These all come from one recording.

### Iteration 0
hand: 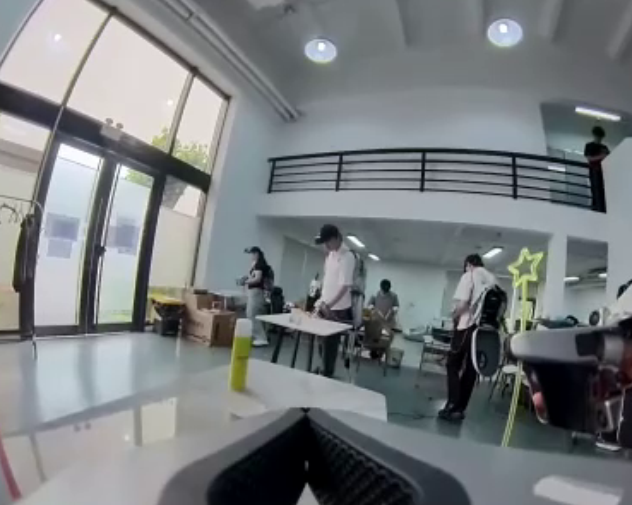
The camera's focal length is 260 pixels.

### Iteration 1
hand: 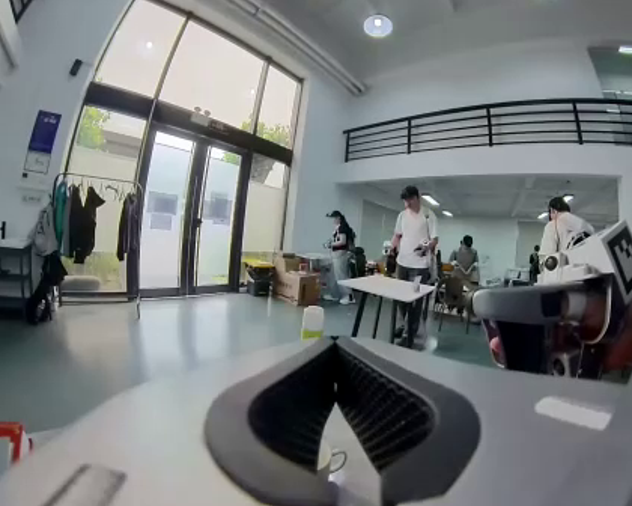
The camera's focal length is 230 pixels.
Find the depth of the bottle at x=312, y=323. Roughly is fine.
0.6m
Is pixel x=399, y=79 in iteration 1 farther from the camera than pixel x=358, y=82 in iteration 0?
No
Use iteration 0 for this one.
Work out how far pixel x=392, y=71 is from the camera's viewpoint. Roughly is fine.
4.8m
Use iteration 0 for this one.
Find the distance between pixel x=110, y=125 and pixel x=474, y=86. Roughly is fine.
6.0m
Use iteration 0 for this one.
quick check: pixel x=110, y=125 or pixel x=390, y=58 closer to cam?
Pixel x=110, y=125
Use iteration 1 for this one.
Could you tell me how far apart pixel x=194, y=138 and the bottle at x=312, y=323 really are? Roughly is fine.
3.5m
